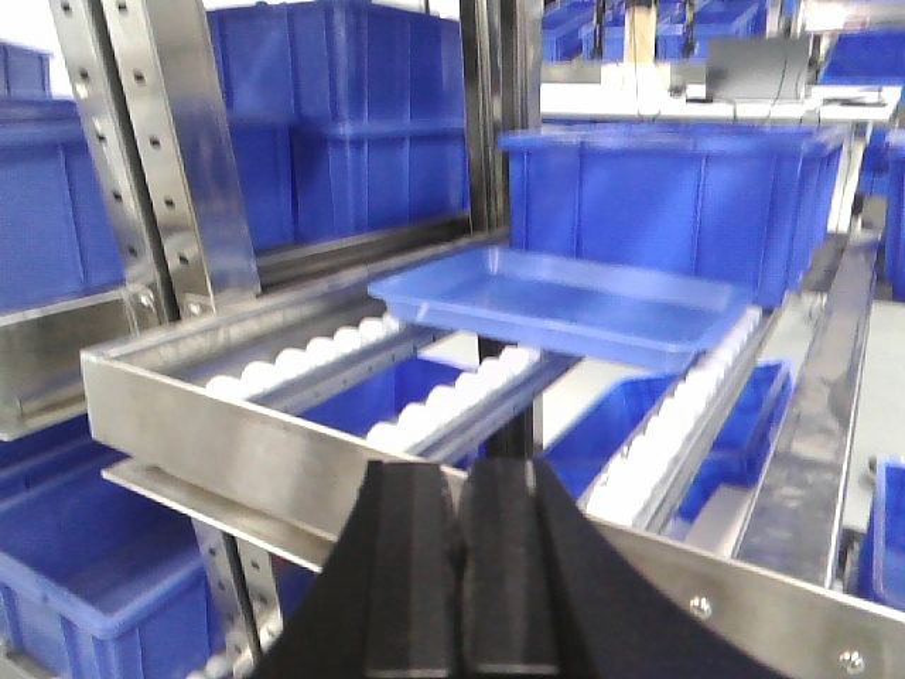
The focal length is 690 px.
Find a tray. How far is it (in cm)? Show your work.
Pixel: (627, 314)
Endpoints: (396, 274), (725, 332)
Span in pixels = √((725 − 396)² + (332 − 274)²) = 334 px
Actual span ≈ 33.0 cm
Distance from the camera = focal length × actual span ÷ span in pixels = 690 × 33.0 ÷ 334 = 68.2 cm
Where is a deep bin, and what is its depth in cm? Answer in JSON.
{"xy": [737, 211], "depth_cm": 70.8}
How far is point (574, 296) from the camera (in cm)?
73.2
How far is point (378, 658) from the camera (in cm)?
7.0
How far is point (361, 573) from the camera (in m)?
0.083
